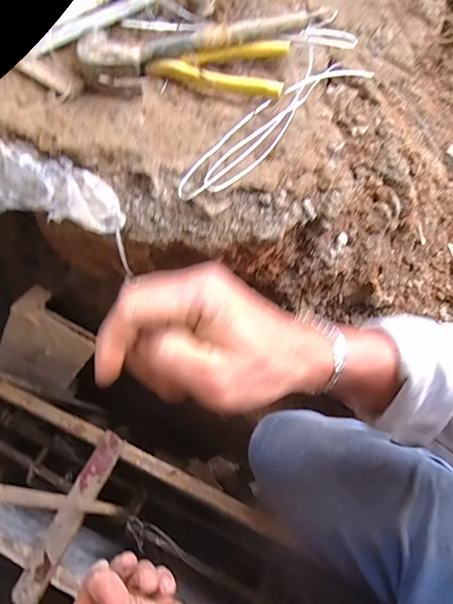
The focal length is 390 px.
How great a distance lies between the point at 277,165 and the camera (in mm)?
364

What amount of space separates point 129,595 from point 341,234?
0.388m

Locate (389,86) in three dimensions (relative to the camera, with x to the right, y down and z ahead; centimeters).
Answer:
(24.6, -32.4, 59.0)

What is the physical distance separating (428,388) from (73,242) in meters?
0.340

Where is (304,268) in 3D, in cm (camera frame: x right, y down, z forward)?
(7.8, -3.4, 39.7)

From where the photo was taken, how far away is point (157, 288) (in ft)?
0.709

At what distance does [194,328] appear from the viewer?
224 millimetres

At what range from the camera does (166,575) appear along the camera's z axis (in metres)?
0.370

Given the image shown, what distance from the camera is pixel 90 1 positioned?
523 mm

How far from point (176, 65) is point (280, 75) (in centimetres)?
12.2

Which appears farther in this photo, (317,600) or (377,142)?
(317,600)

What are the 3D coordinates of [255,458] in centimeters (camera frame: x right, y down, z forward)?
(3.0, 16.5, 41.4)

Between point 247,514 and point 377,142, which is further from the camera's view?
point 247,514

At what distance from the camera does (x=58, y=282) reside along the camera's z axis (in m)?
0.609

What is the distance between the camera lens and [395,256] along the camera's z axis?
454 millimetres

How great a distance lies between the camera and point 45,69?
0.418m

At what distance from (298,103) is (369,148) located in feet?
0.379

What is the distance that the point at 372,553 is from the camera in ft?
1.179

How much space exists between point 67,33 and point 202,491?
58.7cm

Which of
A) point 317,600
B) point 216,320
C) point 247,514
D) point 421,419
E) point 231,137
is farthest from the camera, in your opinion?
point 317,600

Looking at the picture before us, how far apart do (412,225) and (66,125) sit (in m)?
0.388

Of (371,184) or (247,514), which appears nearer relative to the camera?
(371,184)

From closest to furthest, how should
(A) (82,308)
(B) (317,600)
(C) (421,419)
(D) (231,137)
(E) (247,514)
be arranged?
(C) (421,419), (D) (231,137), (E) (247,514), (A) (82,308), (B) (317,600)
